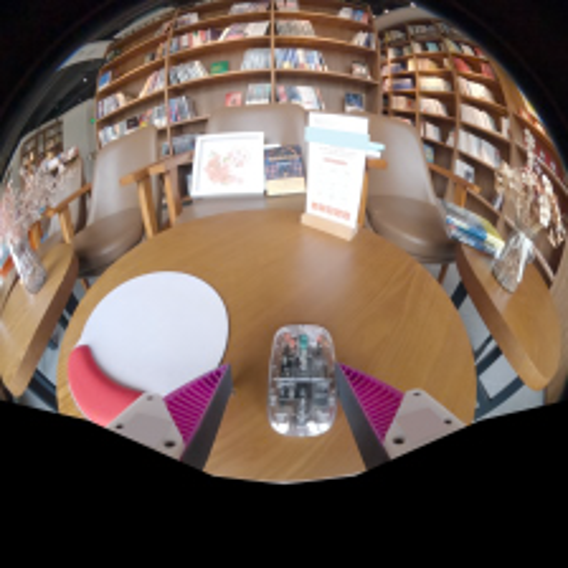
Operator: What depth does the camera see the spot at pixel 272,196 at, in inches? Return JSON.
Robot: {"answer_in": 31.6}
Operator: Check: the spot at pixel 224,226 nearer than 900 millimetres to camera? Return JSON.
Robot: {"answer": true}
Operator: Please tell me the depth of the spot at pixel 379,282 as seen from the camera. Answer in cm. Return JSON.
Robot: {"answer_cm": 30.3}
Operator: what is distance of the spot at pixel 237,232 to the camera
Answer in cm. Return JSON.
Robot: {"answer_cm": 40.4}
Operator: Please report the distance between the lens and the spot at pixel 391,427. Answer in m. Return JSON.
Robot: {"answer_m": 0.072}
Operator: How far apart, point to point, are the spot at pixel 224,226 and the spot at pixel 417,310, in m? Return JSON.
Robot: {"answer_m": 0.372}
